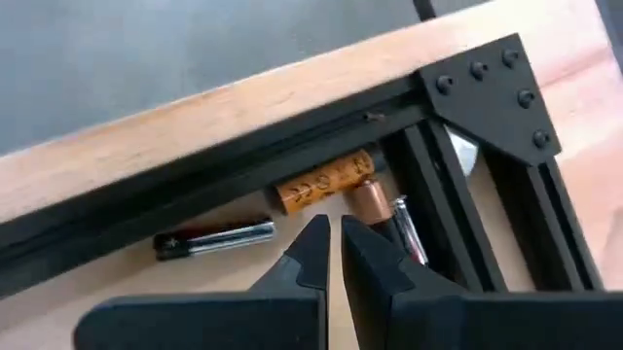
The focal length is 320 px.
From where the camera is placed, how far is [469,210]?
0.474 feet

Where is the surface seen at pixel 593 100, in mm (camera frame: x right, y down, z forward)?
(178, -48, 197)

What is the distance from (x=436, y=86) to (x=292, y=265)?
10.8 cm

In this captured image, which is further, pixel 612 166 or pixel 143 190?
pixel 612 166

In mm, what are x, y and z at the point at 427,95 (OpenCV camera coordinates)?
(51, -35, 138)

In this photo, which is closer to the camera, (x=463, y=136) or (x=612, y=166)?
(x=463, y=136)

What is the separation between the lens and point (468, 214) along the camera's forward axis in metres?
0.144

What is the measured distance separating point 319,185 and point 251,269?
4.5 cm

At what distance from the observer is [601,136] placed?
0.646 feet

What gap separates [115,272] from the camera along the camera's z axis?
11.6 cm

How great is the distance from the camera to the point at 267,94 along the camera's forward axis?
0.126m

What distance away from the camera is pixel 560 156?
0.593 ft

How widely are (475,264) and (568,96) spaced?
12.5 centimetres

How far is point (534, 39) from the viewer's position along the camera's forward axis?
0.184 meters

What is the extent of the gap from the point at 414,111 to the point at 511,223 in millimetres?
90

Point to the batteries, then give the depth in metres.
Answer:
(321, 185), 0.129 metres

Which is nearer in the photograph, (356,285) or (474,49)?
(356,285)

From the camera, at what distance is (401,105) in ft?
0.451
